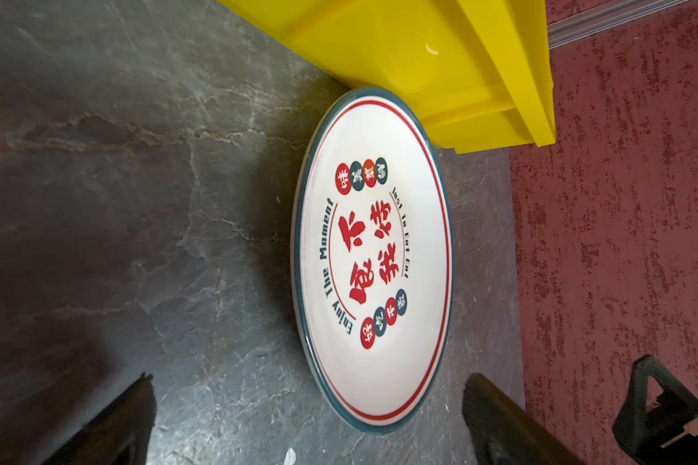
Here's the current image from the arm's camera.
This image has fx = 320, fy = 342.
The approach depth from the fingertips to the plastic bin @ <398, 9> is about 9.9 cm.
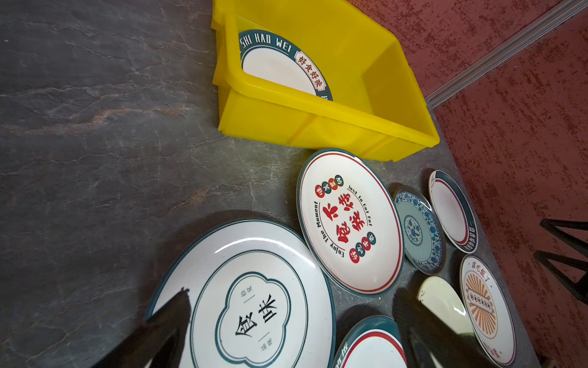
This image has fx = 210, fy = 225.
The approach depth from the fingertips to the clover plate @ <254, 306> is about 7.1 cm.
